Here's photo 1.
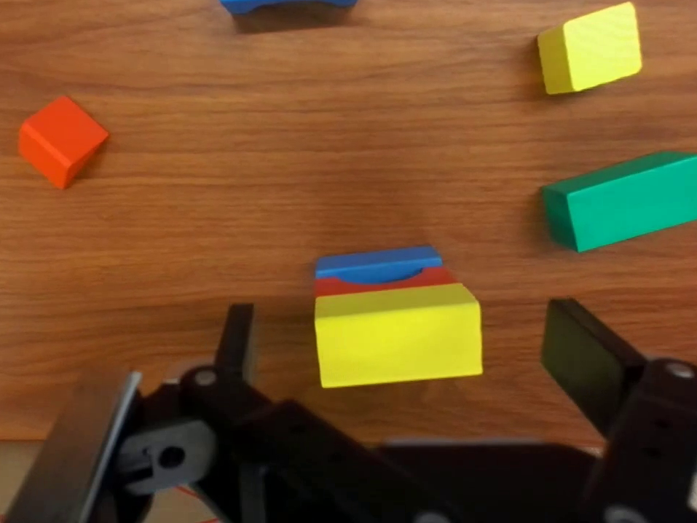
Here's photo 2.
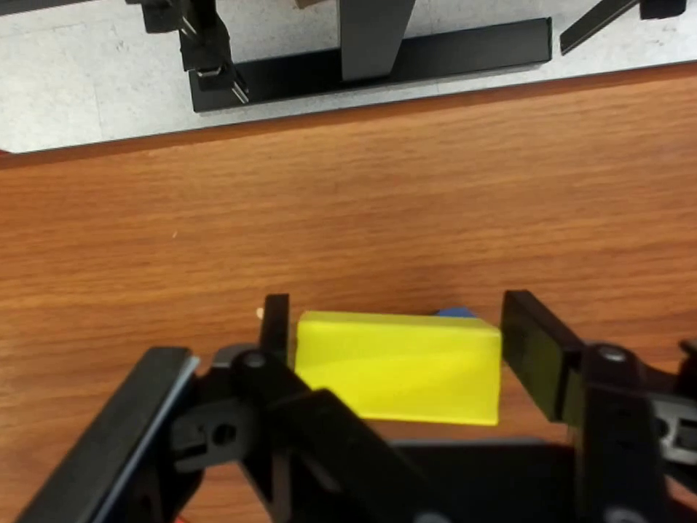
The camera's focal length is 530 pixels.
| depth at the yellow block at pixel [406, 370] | 15.6 cm |
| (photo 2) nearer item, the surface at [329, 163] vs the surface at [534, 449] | the surface at [534, 449] |
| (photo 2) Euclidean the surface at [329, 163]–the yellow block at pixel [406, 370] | 9.1 cm |
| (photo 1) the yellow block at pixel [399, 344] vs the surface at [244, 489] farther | the yellow block at pixel [399, 344] |
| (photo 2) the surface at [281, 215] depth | 21.1 cm |
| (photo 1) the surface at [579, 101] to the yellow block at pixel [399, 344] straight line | 15.7 cm |
